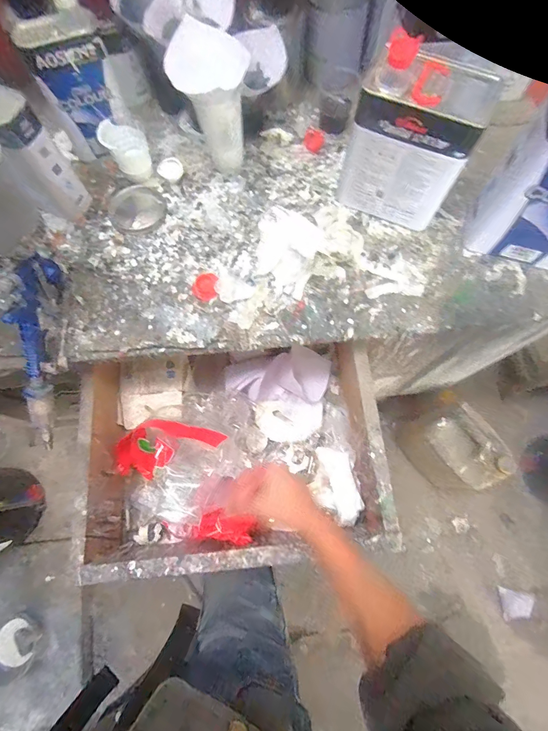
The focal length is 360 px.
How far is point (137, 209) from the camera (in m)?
0.624
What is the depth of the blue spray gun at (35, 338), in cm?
54.0
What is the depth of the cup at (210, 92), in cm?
56.5
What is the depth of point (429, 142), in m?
0.480
